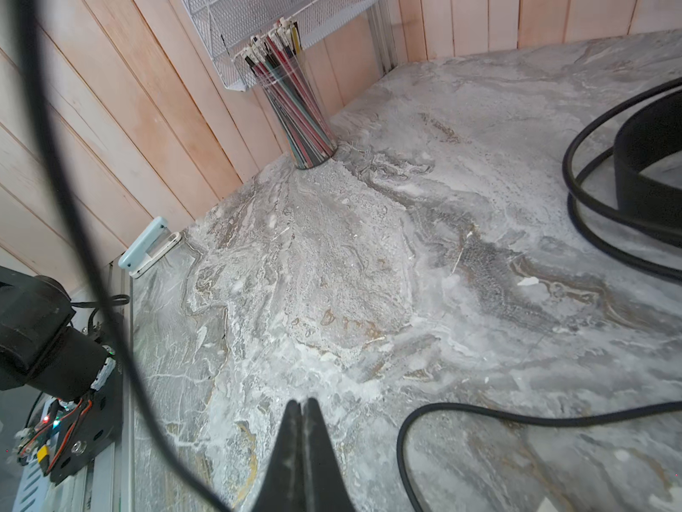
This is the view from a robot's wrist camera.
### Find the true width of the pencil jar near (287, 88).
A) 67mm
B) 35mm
A) 67mm

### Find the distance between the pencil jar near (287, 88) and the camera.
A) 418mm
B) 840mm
A) 418mm

